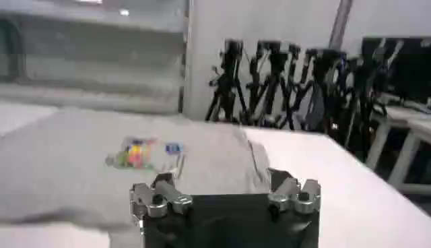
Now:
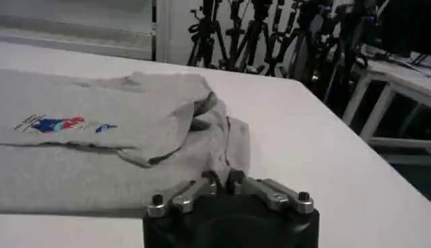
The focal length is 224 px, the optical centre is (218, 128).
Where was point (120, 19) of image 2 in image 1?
[146, 76]
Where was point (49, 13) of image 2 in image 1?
[84, 73]
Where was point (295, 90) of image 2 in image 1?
[326, 146]
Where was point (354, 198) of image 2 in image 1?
out of view
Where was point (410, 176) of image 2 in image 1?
out of view
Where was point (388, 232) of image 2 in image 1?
out of view
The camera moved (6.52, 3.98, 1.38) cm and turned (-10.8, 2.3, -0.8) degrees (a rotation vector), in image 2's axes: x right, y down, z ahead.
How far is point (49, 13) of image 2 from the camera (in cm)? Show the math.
Same point in image 1: (84, 73)
Lens distortion: small
With the camera's turn undone = (84, 73) rotated by (10.8, -2.3, 0.8) degrees = (63, 21)
Disparity in x = 63 - 49 = 14 px
Pixels from centre = 63 - 218 = -155 px
Depth = (focal length × move right - pixels from centre × move ahead) / disparity = (224 × 6.52 - (-155) × 1.38) / 14 = (1460.48 - (-213.9)) / 14 = 1674.38 / 14 = 119.6 cm
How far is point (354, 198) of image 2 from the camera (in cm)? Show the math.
Same point in image 1: out of view, so can't triangulate
Estimated depth ≈ 28.7 cm
